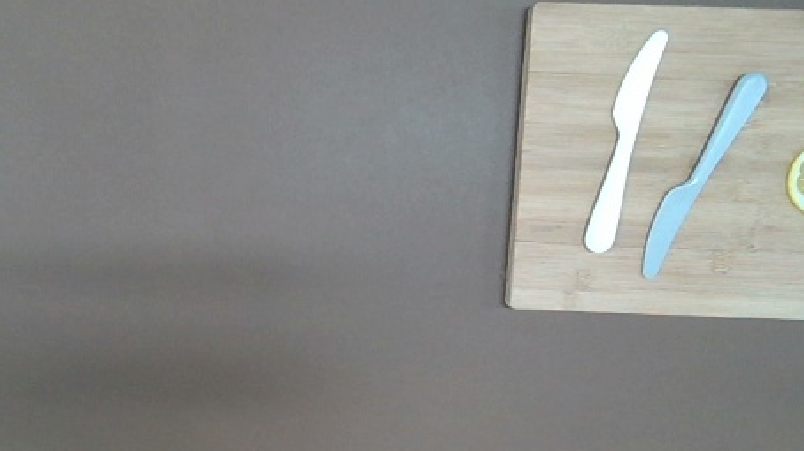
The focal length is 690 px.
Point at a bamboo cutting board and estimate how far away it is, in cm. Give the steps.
Pixel: (748, 255)
Opposite edges: (691, 313), (701, 7)
Apparent size = sqrt((701 - 691)^2 + (313 - 7)^2) = 306 px
Real size: about 23.8 cm
Distance from the camera = focal length * real size / apparent size = 690 * 23.8 / 306 = 53.7 cm
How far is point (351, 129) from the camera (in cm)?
55.0
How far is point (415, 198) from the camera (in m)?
0.557
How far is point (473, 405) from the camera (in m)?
0.582
